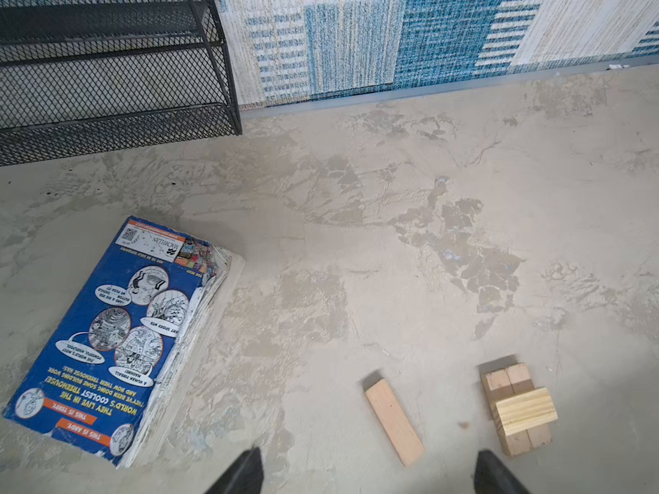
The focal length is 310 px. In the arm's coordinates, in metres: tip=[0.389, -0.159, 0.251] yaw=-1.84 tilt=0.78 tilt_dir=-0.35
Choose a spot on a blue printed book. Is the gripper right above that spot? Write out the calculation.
Blue printed book: pixel (115, 353)
Where the gripper would land: (346, 389)
Error right in the picture ≈ -0.214 m
Error up in the picture ≈ 0.032 m
Picture right, in the arm's axes = (cos(yaw), sin(yaw)) = (cos(-1.84), sin(-1.84)) = (-0.266, -0.964)
Picture up, in the arm's axes = (-sin(yaw), cos(yaw)) = (0.964, -0.266)
Move = error right × picture right + error up × picture up = -0.214 × (-0.266, -0.964) + 0.032 × (0.964, -0.266) = (0.088, 0.198) m
New position = tip + move = (0.389, -0.159) + (0.088, 0.198) = (0.477, 0.039) m
Distance to move = √(0.088² + 0.198²) = 0.217 m
Lined up (within 0.02 m)? 0.217 ≥ 0.02, so no
